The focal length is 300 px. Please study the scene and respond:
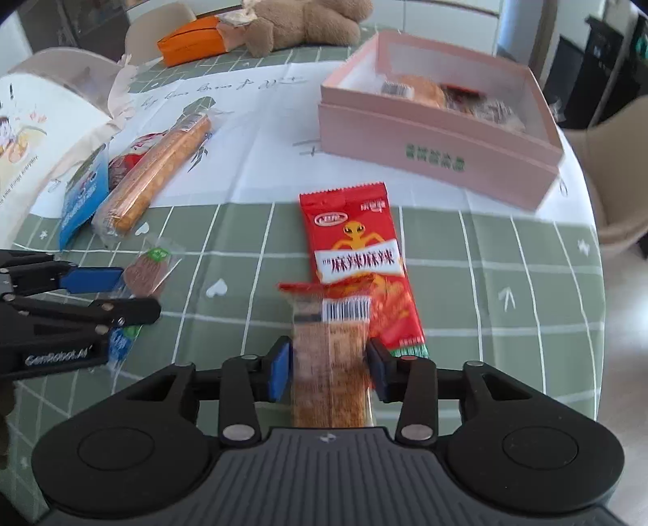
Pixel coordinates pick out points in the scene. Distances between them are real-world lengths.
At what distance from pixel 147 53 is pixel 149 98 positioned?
1.006 m

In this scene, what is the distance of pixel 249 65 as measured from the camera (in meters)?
0.398

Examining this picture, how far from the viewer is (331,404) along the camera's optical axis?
0.402ft

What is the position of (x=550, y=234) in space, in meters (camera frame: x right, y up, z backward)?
(0.191, 0.033, -0.206)

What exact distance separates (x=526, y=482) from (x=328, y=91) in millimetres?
250

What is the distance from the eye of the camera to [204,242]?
0.221 metres

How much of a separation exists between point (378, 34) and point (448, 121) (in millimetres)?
214

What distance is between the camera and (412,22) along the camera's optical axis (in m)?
0.901

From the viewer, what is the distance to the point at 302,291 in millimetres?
144

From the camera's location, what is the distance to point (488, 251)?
201 mm

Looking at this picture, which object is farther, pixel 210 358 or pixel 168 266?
pixel 168 266

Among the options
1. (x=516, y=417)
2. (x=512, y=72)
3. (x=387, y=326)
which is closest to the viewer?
(x=516, y=417)

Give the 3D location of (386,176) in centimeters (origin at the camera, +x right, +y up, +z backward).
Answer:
(5.0, 8.0, -24.2)

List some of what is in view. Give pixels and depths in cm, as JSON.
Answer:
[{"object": "barcode", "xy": [346, 309], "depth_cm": 13.8}]

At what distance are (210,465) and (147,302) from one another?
6.33 inches

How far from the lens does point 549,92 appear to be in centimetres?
140.8

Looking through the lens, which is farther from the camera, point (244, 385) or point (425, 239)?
point (425, 239)

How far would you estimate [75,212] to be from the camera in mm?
230
